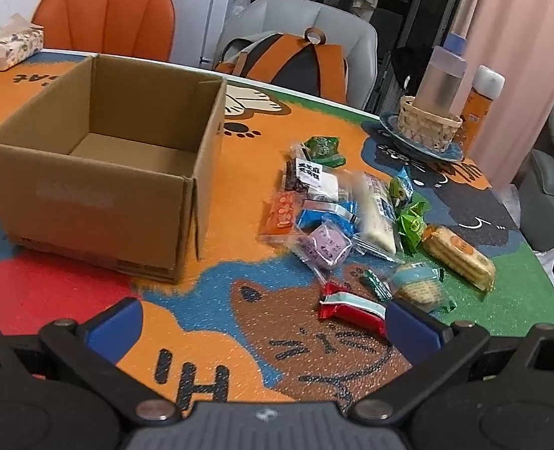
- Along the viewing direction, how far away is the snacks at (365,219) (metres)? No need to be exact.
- 0.37 metres
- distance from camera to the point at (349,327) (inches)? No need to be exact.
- 11 inches
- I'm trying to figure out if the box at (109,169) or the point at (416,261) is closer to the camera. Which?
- the box at (109,169)
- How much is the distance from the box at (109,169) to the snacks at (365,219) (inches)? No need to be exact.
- 10 inches
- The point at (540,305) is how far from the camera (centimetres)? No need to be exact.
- 37 centimetres
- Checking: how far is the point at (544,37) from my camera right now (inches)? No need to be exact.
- 55 inches
